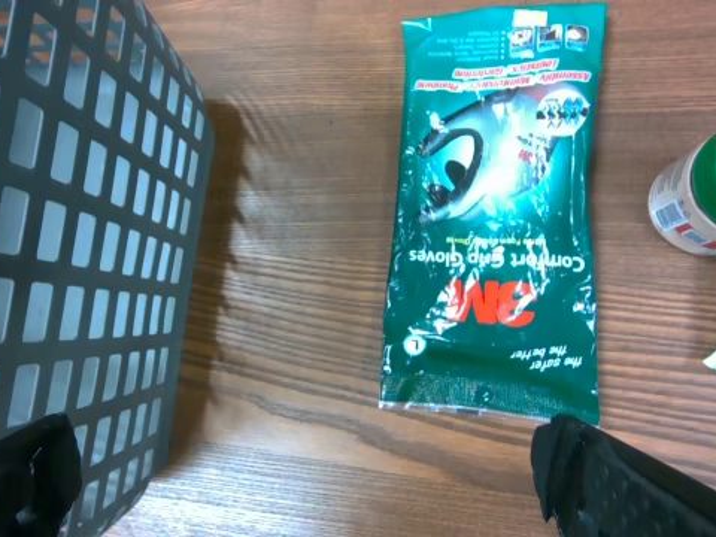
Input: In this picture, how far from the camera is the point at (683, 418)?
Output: 33.0 cm
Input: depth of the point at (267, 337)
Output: 38.0 cm
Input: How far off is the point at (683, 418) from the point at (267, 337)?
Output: 28.9 cm
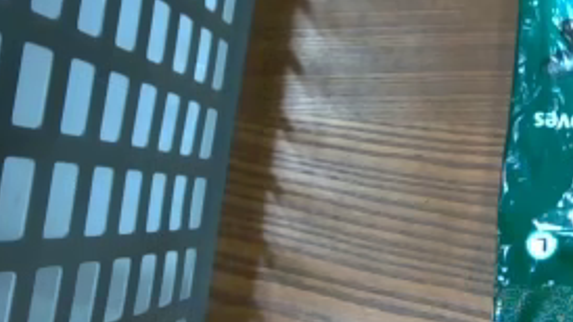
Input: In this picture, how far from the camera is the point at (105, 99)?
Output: 27.0 cm
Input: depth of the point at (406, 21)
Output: 38.1 cm
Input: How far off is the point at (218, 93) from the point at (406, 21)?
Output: 11.2 cm
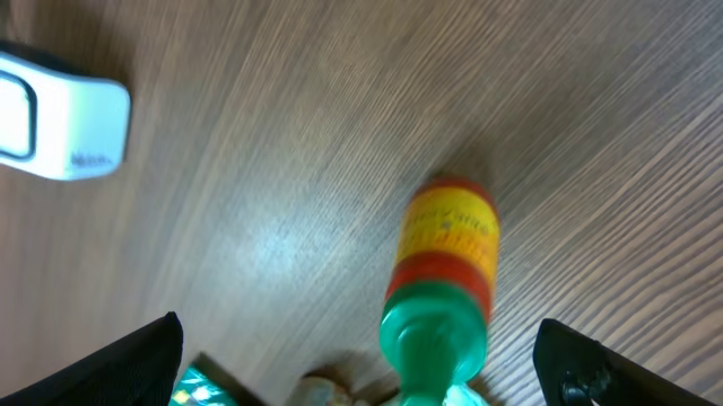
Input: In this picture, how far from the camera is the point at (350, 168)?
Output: 28.7 cm
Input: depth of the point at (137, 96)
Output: 32.8 cm
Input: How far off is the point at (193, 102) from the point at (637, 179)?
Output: 33.6 cm
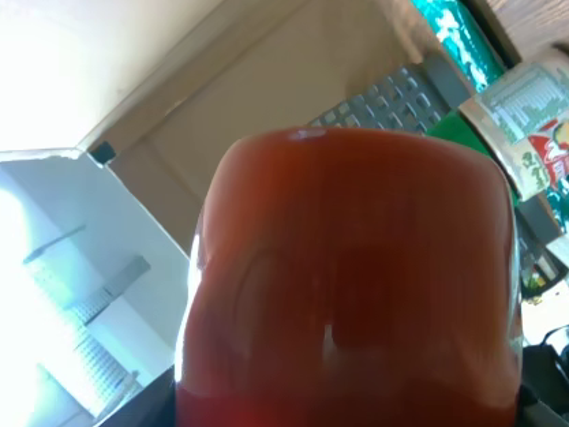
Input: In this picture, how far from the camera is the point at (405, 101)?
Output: 57.6 cm
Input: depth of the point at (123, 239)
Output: 286.4 cm
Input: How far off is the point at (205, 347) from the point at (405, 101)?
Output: 56.2 cm
